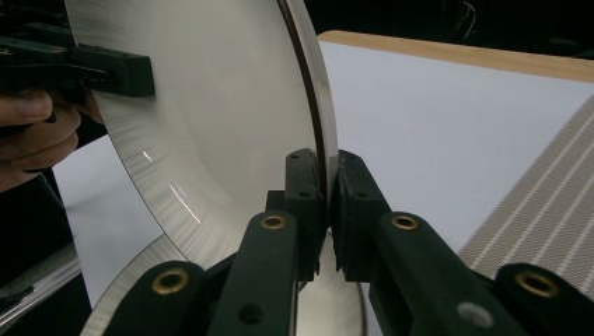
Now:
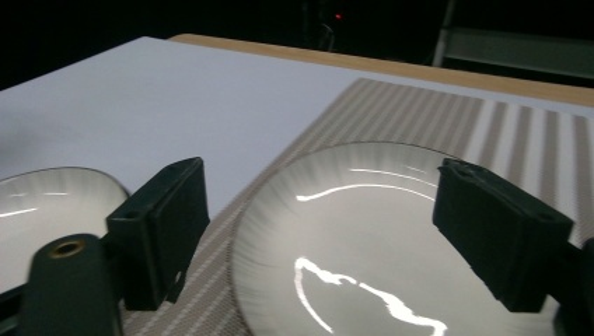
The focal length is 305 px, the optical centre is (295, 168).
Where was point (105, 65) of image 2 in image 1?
hidden
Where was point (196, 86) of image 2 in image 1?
[365, 98]
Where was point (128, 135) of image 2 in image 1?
hidden
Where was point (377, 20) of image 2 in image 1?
out of view
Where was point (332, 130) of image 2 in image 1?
[572, 177]
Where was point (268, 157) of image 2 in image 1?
[483, 206]
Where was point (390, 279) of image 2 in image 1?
out of view
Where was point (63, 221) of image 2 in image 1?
hidden
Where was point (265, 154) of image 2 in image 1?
[478, 202]
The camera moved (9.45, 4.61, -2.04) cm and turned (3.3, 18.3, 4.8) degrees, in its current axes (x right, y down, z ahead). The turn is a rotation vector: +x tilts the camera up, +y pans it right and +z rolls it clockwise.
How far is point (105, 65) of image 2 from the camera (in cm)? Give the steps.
Same point in image 1: hidden, so can't triangulate
Depth by eye: about 52.1 cm
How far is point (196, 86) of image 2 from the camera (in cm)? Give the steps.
Same point in image 1: (365, 98)
Lens distortion: small
Without the rotation = (365, 98) rotated by (-3.3, -18.3, -4.8) degrees = (261, 116)
Parallax in x = 261 - 196 = 65 px
Pixels from centre = 261 - 295 = -34 px
Depth = (focal length * move right - pixels from centre * move ahead) / parallax = (305 * 9.45 - (-34) * (-2.04)) / 65 = (2882.25 - 69.36) / 65 = 2812.89 / 65 = 43.3 cm
